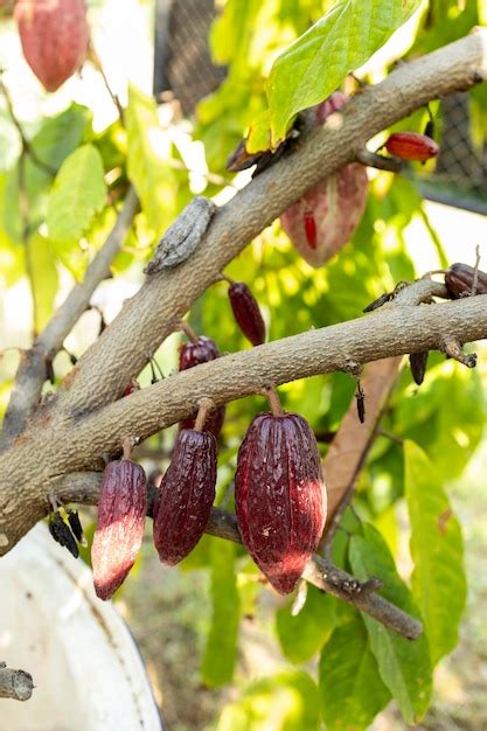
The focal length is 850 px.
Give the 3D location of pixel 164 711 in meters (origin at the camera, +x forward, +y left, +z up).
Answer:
(1.83, 0.17, -0.74)

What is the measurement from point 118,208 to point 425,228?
1.43 ft

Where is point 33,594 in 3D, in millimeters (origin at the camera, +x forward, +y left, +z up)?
(873, 215, -234)

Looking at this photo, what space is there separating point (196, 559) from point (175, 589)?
3.43 feet

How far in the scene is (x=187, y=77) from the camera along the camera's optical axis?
10.1 feet

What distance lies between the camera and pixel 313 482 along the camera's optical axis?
1.87 feet

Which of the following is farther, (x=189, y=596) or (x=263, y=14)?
(x=189, y=596)

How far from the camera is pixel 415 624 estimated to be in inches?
28.8

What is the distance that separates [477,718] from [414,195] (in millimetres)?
1188

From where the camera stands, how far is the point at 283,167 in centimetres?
78

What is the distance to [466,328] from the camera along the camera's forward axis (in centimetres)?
56

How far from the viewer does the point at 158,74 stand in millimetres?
3041

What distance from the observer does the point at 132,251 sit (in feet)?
3.44

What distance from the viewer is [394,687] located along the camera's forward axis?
81cm

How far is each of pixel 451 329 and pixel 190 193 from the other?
678 millimetres

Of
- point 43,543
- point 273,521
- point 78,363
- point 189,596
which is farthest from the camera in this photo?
point 189,596

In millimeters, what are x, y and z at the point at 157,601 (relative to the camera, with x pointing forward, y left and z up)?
(2160, 219, -598)

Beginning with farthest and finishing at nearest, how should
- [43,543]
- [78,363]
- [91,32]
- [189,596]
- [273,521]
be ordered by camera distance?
[189,596]
[91,32]
[43,543]
[78,363]
[273,521]

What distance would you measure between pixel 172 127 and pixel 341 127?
1.69ft

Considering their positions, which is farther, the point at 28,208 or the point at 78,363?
the point at 28,208

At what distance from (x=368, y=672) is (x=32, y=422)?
17.6 inches

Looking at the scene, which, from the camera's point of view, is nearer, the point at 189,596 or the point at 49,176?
the point at 49,176

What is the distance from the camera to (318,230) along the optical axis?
85 cm
